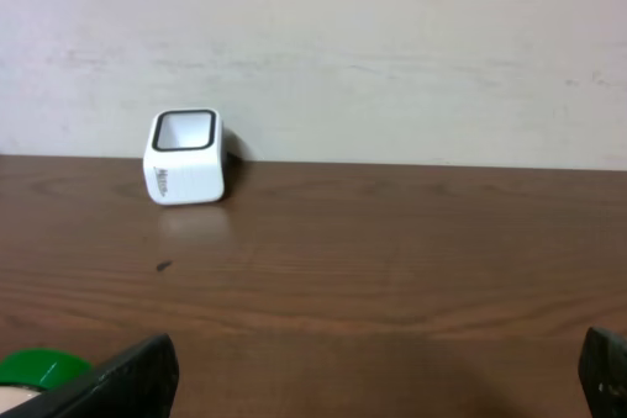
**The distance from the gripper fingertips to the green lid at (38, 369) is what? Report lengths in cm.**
Approximately 21.4 cm

